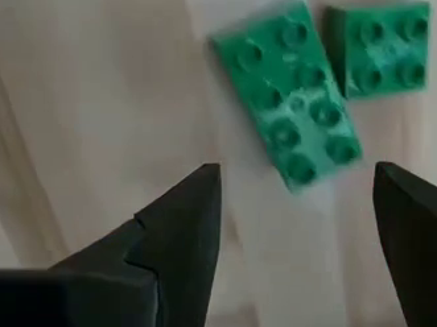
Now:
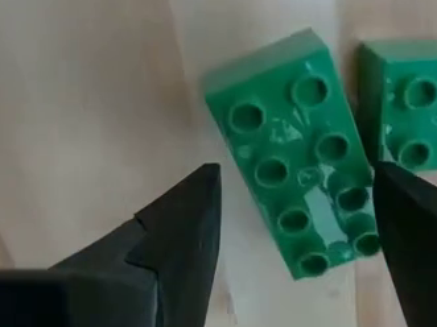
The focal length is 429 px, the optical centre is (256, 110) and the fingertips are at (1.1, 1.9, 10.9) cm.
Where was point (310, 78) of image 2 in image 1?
[295, 26]
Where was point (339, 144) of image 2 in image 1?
[318, 73]
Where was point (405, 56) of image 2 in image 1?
[359, 8]
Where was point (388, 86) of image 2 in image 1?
[349, 30]
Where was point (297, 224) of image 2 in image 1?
[290, 141]
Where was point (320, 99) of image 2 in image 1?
[302, 41]
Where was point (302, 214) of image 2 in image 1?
[294, 132]
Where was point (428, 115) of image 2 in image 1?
[378, 49]
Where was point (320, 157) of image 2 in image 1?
[304, 84]
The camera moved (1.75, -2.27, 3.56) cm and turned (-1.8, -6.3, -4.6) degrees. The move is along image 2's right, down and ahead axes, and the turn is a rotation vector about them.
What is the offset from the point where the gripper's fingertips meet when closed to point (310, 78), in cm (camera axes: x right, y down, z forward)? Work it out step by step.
Same point in image 1: (295, 26)
Lens distortion: small
Without the rotation = (295, 26) rotated by (1.8, 6.3, 4.6) degrees = (351, 16)
Parallax in y = 16 − 78 = -62 px
Pixels from centre = 16 − 110 = -94 px
Depth = (focal length × move down − pixels from centre × move ahead) / parallax = (429 × (-2.27) − (-94) × 3.56) / (-62) = (-973.83 − (-334.64)) / (-62) = -639.19 / (-62) = 10.3 cm
Right of the camera = (x − centre x) × depth / focal length = (310 − 256) × 10.3 / 429 = 1.3 cm
Down from the camera = (y − centre y) × depth / focal length = (78 − 110) × 10.3 / 429 = -0.8 cm
Offset = (right, down, depth) − fingertips = (1.3, -0.8, 10.3) − (1.1, 1.9, 10.9) = (0.2, -2.7, -0.6) cm
Between the fingers? no
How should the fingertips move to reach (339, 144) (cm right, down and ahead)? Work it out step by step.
Same point in image 1: (318, 73)
Lens distortion: small
Without the rotation = (318, 73) rotated by (1.8, 6.3, 4.6) degrees = (371, 66)
Parallax in y = 66 − 144 = -78 px
Pixels from centre = 66 − 110 = -44 px
Depth = (focal length × move down − pixels from centre × move ahead) / parallax = (429 × (-2.27) − (-44) × 3.56) / (-78) = (-973.83 − (-156.64)) / (-78) = -817.19 / (-78) = 10.5 cm
Right of the camera = (x − centre x) × depth / focal length = (339 − 256) × 10.5 / 429 = 2.0 cm
Down from the camera = (y − centre y) × depth / focal length = (144 − 110) × 10.5 / 429 = 0.8 cm
Offset = (right, down, depth) − fingertips = (2.0, 0.8, 10.5) − (1.1, 1.9, 10.9) = (0.9, -1.1, -0.4) cm
Between the fingers? maybe
